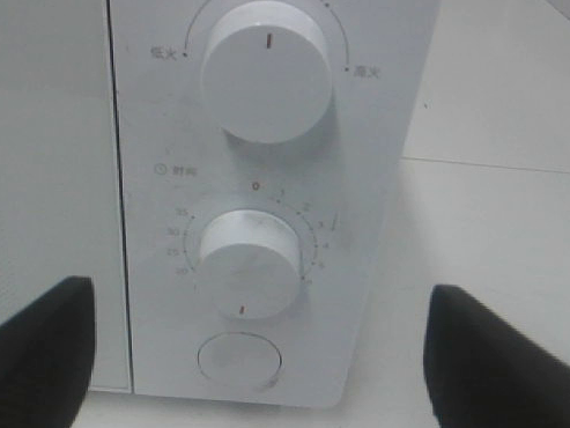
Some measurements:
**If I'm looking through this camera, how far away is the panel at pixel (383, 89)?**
Estimated at 17.6cm.

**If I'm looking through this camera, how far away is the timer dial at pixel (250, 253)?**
Estimated at 19.2cm.

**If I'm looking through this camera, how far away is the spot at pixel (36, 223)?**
Estimated at 20.7cm.

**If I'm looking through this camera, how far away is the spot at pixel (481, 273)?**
Estimated at 37.5cm.

